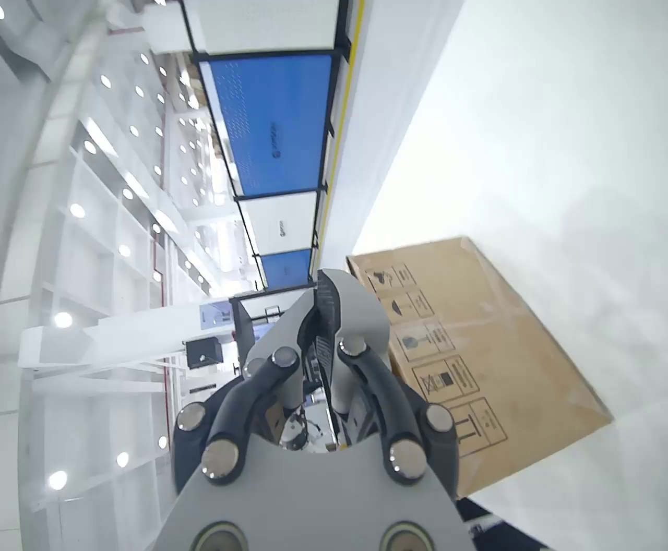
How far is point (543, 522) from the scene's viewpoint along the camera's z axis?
274 millimetres

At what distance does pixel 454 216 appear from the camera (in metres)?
0.335

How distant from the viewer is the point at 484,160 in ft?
0.881

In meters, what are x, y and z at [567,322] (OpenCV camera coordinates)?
(0.219, 0.043, 0.219)

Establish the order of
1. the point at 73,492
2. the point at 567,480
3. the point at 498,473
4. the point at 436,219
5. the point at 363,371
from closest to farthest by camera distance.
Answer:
the point at 363,371 → the point at 498,473 → the point at 567,480 → the point at 436,219 → the point at 73,492

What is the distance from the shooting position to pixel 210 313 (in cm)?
355.7

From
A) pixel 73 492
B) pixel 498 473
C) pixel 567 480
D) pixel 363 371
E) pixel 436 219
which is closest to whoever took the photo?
pixel 363 371

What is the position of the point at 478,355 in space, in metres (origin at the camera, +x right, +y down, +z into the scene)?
(0.130, 0.070, 0.217)

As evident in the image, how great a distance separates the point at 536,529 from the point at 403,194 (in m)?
0.521

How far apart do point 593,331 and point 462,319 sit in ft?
0.346

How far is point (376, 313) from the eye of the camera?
95 millimetres

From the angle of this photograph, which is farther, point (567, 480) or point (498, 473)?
point (567, 480)

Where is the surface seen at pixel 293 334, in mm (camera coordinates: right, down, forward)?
(-14, 23, 97)

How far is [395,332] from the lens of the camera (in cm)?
22.9

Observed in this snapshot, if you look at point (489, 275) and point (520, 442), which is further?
point (489, 275)

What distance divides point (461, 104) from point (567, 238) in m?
0.191

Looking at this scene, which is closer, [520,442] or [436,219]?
[520,442]

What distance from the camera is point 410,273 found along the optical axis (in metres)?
0.271

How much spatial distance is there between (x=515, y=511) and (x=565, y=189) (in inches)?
16.78

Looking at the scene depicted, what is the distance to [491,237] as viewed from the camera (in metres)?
0.284

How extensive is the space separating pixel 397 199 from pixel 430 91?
0.615ft

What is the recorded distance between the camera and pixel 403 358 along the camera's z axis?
214 mm

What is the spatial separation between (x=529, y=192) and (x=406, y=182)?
0.231 m
